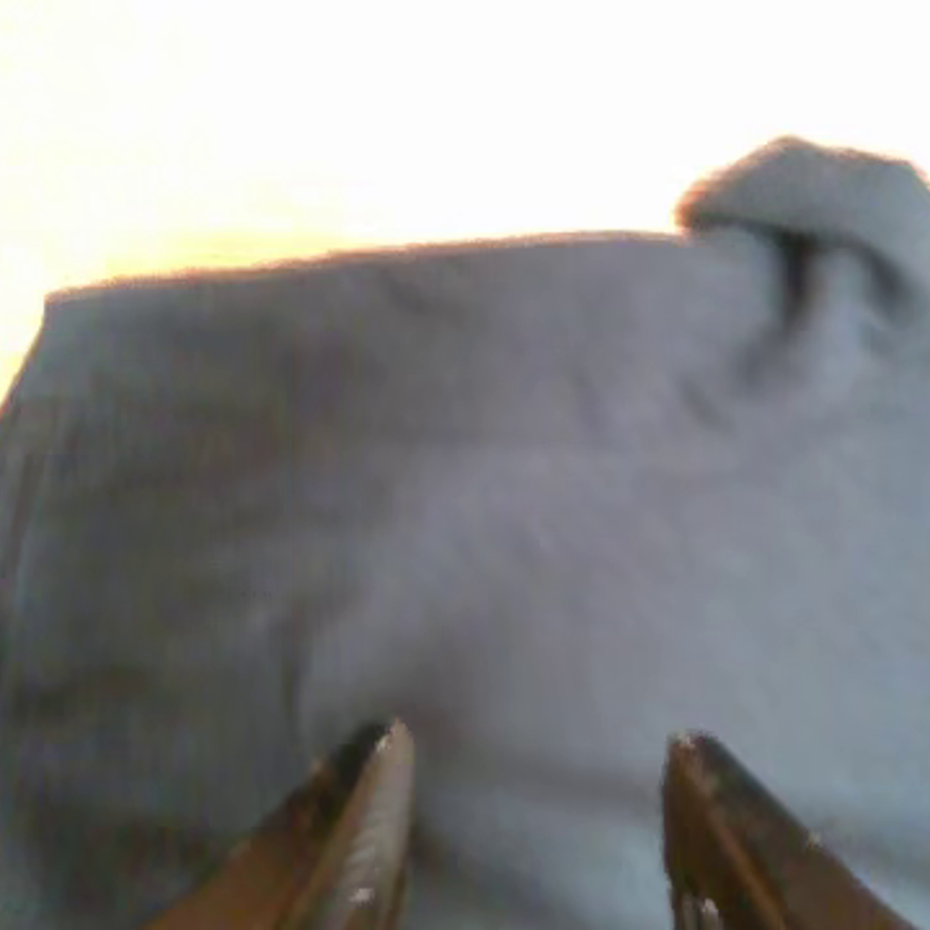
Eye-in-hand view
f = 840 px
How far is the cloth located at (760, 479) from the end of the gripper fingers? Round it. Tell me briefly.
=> Something like 4 in.
